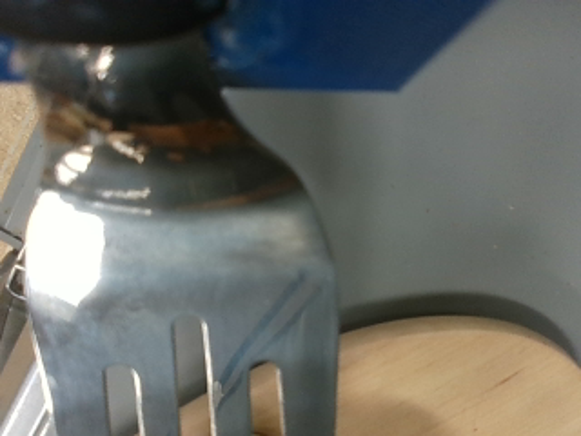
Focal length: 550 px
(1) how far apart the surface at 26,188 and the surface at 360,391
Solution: about 0.247 m
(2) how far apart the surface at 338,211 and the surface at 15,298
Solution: about 0.183 m
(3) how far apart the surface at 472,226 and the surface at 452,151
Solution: about 0.023 m
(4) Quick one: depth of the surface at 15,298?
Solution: about 0.257 m
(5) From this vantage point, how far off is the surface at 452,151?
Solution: about 0.149 m
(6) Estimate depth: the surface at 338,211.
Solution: about 0.148 m
